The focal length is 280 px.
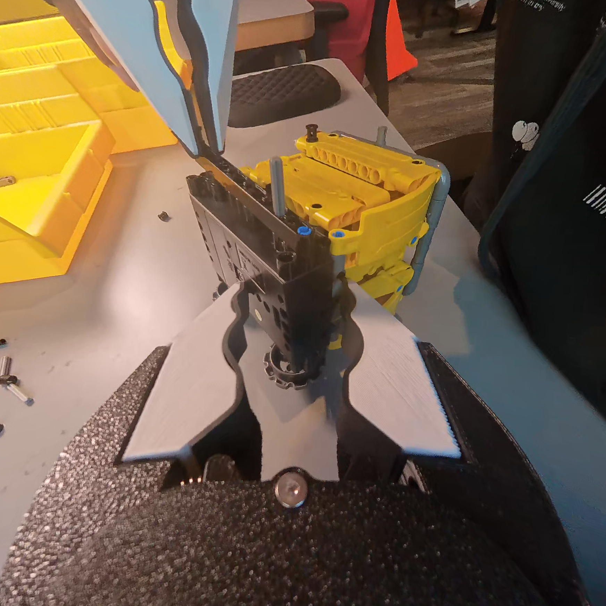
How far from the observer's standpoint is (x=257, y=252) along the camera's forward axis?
4.61 inches

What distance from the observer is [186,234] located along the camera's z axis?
0.944ft

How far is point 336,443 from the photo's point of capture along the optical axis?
0.554 ft

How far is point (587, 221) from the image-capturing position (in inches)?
6.32

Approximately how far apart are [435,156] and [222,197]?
0.410 m

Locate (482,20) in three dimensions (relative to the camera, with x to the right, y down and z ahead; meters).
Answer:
(1.526, -2.398, 2.483)

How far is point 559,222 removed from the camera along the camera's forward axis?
17.3 cm

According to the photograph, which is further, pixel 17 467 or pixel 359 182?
pixel 17 467

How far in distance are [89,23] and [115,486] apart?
16.9cm

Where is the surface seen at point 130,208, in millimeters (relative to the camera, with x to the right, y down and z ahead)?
(-197, -107, 320)

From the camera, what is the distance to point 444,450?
62 mm

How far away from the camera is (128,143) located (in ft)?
1.249

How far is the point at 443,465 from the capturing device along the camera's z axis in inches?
2.35

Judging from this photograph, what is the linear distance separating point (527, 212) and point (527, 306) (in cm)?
6.5

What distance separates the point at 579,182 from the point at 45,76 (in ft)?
1.570

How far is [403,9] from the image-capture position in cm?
283.4

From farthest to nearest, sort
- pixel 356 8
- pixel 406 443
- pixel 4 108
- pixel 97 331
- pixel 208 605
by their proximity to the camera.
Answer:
pixel 356 8, pixel 4 108, pixel 97 331, pixel 406 443, pixel 208 605

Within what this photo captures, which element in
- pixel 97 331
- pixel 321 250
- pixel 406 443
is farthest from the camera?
pixel 97 331

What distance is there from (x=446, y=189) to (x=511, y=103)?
12.7cm

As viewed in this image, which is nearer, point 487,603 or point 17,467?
point 487,603

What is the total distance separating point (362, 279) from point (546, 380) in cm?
14.7

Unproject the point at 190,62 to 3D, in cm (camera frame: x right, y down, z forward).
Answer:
(-15.4, -32.9, 39.2)
